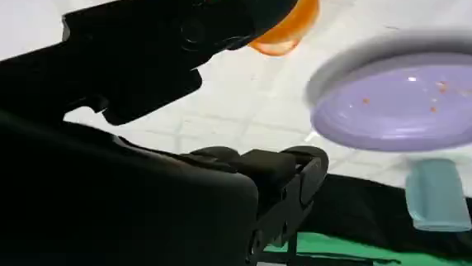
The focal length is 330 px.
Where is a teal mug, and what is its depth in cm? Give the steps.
Location: (436, 194)
Edge pixels: (407, 204), (463, 190)
Apparent size = √((463 − 407)² + (204 − 190)²) = 58 px
Physical size ≈ 8.5 cm
Depth = focal length × physical size / apparent size = 330 × 8.5 / 58 = 48.4 cm
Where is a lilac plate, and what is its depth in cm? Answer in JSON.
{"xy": [412, 103], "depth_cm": 33.1}
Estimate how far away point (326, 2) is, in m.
0.22
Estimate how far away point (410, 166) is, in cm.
53.3
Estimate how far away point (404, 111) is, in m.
0.35
